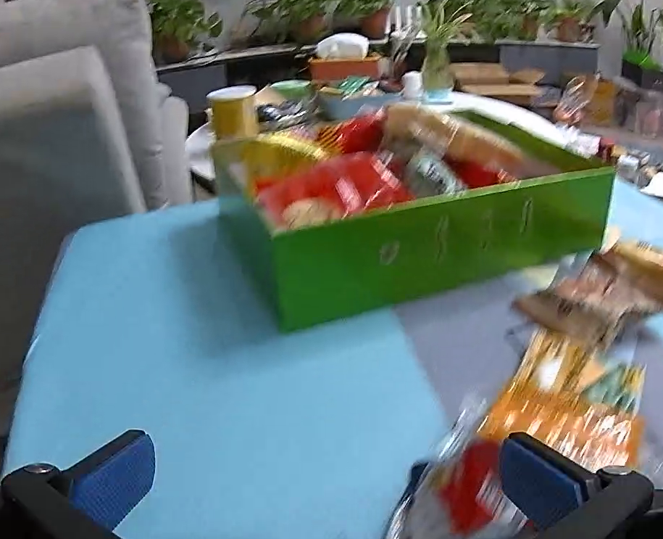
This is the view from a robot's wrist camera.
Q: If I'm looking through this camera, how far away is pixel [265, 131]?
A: 107.8 cm
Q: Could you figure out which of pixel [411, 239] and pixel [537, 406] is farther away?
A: pixel [411, 239]
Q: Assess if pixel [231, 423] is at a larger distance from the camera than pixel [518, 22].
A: no
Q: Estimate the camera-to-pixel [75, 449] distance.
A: 25.7 cm
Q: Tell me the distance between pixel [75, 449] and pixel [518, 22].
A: 290.1 cm
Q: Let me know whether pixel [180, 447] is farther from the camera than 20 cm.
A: yes
